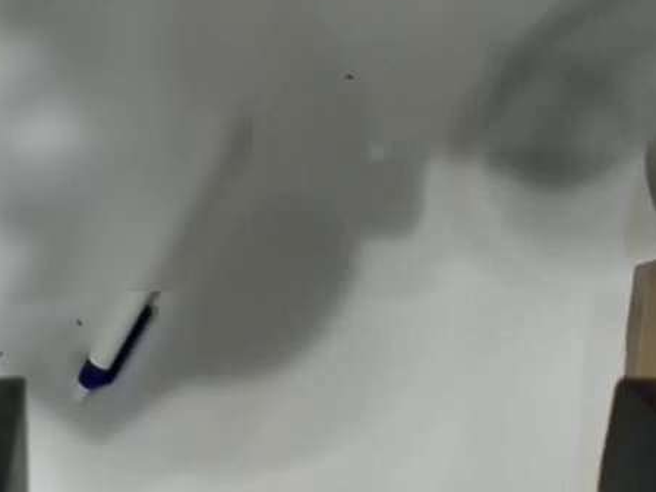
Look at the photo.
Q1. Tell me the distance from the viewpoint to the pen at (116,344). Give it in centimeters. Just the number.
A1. 45.0

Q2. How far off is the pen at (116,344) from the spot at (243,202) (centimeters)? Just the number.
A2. 8.2

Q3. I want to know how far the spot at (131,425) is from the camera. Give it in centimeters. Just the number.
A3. 47.1

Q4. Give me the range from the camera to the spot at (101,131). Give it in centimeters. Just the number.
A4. 41.2

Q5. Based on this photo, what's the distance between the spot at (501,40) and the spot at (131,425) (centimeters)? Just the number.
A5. 22.1

